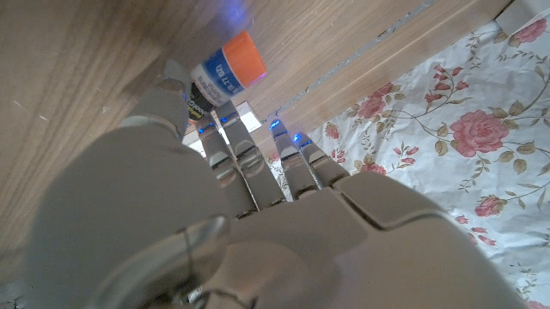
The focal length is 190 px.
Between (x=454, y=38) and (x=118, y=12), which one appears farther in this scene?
(x=454, y=38)

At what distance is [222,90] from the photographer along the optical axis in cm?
11.9

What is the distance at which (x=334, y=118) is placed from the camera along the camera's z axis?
1.715 ft

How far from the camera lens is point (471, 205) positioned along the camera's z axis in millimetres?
372

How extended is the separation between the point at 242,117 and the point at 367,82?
0.29 meters

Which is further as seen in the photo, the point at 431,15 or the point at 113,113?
the point at 431,15

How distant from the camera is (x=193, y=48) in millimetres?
141

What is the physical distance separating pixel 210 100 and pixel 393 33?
0.874 ft

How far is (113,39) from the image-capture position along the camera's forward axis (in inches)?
4.43

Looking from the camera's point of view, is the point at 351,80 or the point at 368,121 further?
the point at 368,121

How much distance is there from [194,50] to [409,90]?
48.3 centimetres

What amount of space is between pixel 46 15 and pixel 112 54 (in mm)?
29

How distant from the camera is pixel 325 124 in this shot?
1.758ft

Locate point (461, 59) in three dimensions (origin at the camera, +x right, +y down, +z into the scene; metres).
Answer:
(0.401, -0.193, 0.406)

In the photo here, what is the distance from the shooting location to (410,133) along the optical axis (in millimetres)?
425

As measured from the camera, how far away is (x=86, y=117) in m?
0.15

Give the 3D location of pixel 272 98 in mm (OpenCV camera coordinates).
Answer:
(3, -77, 266)

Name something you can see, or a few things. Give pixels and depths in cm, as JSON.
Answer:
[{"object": "glue stick", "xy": [222, 72], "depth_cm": 11.1}]
